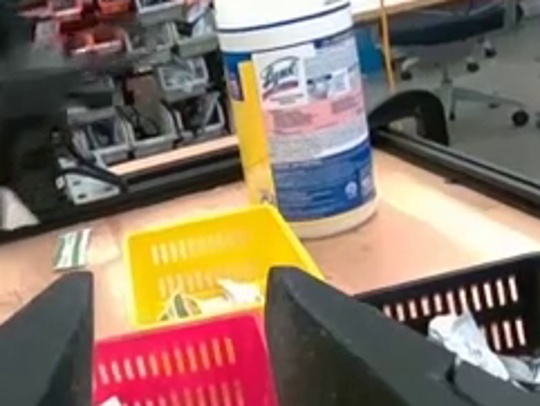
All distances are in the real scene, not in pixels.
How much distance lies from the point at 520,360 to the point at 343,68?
25.8 cm

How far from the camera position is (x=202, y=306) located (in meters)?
0.509

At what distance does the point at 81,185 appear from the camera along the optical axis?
76.9 centimetres

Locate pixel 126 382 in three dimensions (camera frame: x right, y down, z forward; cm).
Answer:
(-7.8, 9.8, 39.4)

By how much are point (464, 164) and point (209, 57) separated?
165.4cm

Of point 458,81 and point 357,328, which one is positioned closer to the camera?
point 357,328

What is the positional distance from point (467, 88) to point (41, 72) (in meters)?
3.554

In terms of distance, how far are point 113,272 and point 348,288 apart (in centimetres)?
20.0

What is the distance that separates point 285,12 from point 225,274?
0.659ft

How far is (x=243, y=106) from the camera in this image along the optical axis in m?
0.598

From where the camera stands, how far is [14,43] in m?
0.443

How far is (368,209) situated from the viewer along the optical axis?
2.074 ft

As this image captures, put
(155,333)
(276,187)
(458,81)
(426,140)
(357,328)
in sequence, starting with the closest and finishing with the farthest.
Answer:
(357,328) → (155,333) → (276,187) → (426,140) → (458,81)

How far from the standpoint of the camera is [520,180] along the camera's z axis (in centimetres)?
62.4

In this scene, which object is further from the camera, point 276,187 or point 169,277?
point 276,187

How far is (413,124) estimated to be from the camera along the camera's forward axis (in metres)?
0.835

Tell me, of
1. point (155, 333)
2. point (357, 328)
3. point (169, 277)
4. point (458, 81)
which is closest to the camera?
point (357, 328)

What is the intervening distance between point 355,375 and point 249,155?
0.542 meters

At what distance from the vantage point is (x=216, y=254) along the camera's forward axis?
0.536 metres

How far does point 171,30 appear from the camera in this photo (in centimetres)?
223.4

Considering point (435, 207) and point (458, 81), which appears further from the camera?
point (458, 81)

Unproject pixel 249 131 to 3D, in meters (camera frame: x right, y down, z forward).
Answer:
(-0.018, -0.059, 0.602)

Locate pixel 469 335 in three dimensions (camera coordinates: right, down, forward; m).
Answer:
(0.098, 0.067, 0.406)
